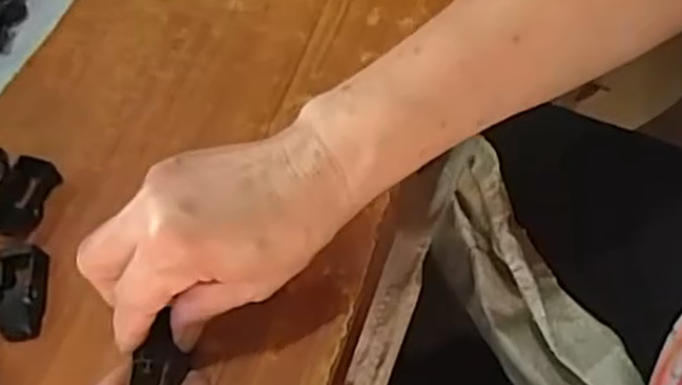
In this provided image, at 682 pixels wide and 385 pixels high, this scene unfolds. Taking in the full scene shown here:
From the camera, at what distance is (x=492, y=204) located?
0.569 meters

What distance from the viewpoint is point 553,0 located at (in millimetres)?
348

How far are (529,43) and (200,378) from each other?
9.07 inches

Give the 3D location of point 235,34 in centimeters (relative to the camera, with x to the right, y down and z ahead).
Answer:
(-6.8, -10.3, 51.5)

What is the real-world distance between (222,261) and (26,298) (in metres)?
0.156

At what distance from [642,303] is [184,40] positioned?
0.391m

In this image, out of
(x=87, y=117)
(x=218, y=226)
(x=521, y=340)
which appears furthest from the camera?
(x=521, y=340)

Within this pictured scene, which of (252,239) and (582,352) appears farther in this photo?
(582,352)

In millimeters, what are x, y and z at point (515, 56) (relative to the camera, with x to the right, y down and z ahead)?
(81, -63, 354)

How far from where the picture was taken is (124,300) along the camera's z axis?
0.358 m

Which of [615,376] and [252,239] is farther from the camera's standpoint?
[615,376]

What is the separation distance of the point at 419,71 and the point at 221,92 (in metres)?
0.180

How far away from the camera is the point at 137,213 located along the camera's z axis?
1.156 feet

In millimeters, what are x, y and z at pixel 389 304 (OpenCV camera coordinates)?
(32, 73, 503)

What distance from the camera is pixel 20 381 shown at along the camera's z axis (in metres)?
0.429

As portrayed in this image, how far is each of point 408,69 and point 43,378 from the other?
25.5cm

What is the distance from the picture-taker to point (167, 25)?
532 millimetres

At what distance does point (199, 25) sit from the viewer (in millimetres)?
525

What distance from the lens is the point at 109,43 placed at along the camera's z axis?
1.746 ft

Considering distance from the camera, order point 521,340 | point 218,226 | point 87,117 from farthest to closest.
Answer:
point 521,340 > point 87,117 > point 218,226

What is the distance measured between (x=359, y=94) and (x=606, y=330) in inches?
11.73

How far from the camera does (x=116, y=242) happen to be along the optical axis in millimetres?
360
